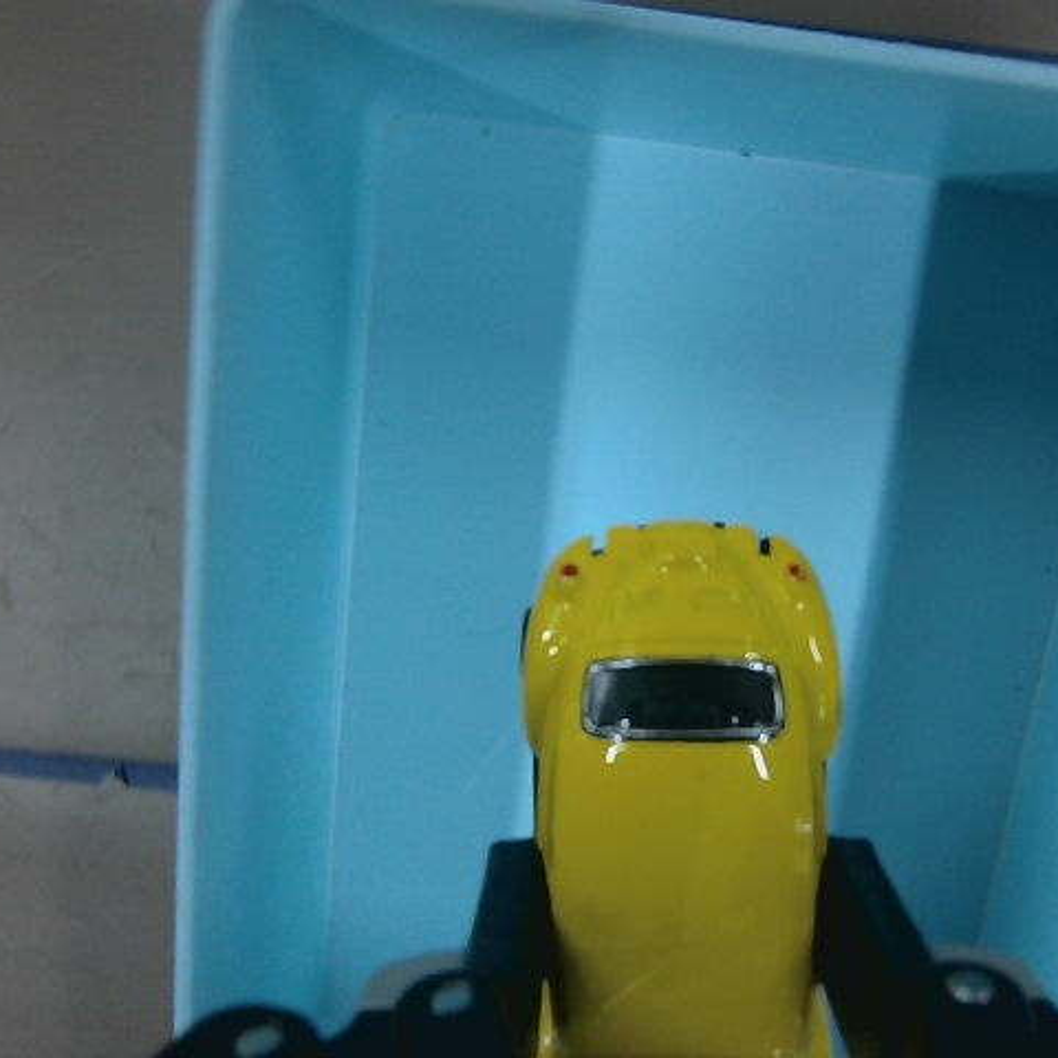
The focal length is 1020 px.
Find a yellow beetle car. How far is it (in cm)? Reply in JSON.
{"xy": [679, 660], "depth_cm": 14.5}
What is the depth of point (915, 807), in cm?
31.2
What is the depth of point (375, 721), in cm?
30.5
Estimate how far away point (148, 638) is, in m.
0.302
